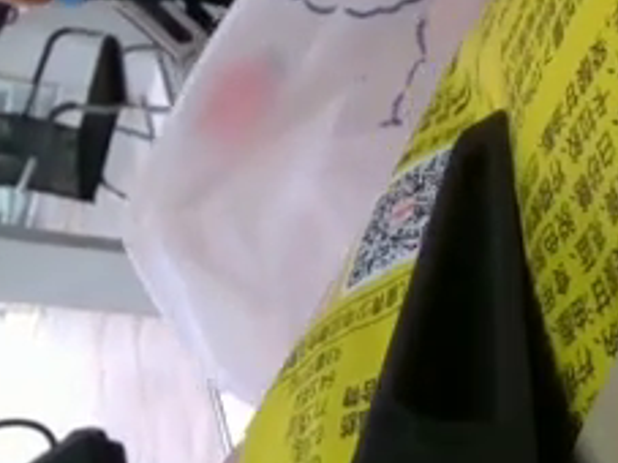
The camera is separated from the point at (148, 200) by 25.9 cm.
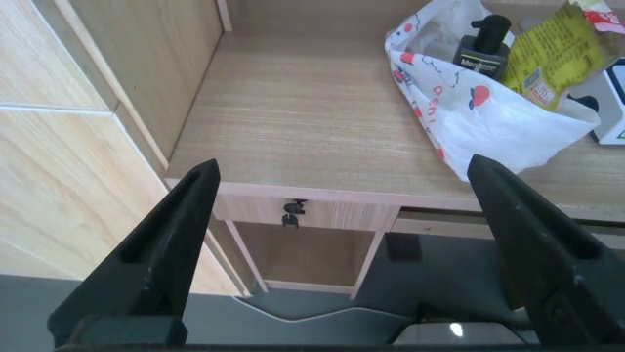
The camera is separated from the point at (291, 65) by 51.7 cm.
